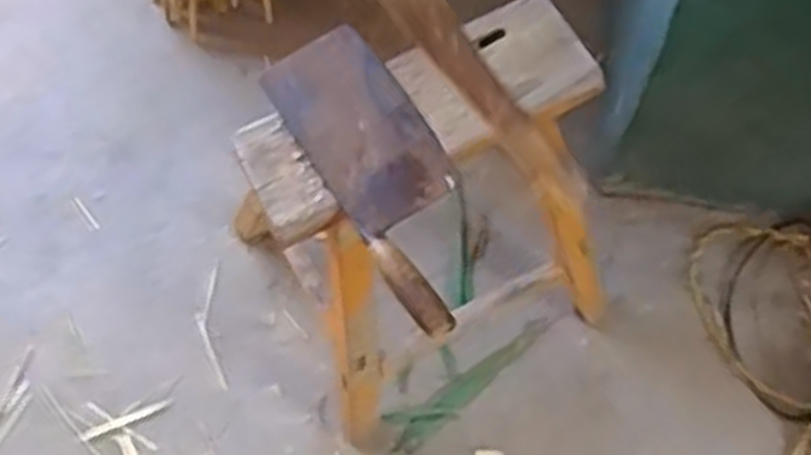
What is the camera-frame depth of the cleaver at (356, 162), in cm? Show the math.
Edge pixels: (279, 60), (454, 327)
True size across the view ≈ 29.5 cm
Apparent size = √((454 − 279)² + (327 − 60)²) = 319 px
Focal length ≈ 1050 px
Depth = focal length × true size ÷ apparent size = 1050 × 29.5 ÷ 319 = 97.1 cm
